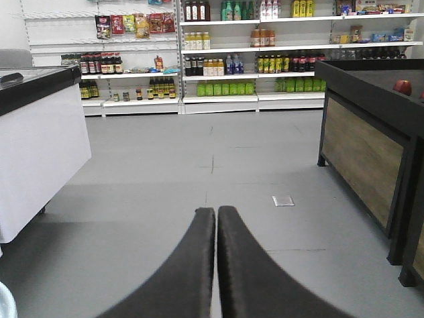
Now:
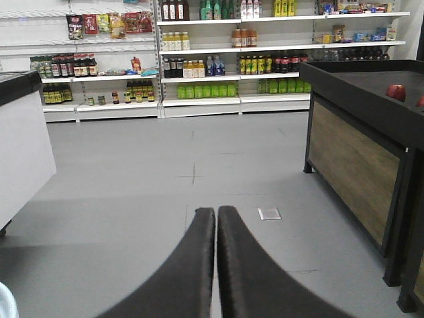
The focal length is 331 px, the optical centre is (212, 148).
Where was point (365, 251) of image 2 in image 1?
[372, 236]
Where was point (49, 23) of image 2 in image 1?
[79, 23]
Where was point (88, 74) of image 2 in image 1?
[114, 71]
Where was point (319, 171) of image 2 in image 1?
[331, 163]
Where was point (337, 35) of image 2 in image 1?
[354, 36]
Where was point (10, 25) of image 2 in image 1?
[43, 24]
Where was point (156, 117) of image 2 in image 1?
[177, 113]
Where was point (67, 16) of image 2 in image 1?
[96, 17]
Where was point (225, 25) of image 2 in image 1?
[245, 26]
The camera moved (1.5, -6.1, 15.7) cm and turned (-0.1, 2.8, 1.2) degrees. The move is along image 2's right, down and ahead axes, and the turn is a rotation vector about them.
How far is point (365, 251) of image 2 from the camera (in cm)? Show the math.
Same point in image 1: (372, 236)
Lens distortion: small
Without the rotation = (372, 236) rotated by (0.1, -2.8, -1.2) degrees = (354, 230)
Shift in y = 230 - 251 = -21 px
Pixels from centre = 230 - 148 = 82 px
Depth = (focal length · move down - pixels from centre · move ahead) / shift = (331 · (-6.1) - 82 · 15.7) / (-21) = (-2019.1 - 1287.4) / (-21) = -3306.5 / (-21) = 157.5 cm
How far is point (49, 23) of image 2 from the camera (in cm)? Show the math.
Same point in image 1: (79, 23)
Lens distortion: small
Without the rotation = (79, 23) rotated by (0.1, -2.8, -1.2) degrees = (57, 23)
Shift in x = 57 - 49 = 8 px, too small to triangulate
Estimated depth ≈ 380.8 cm
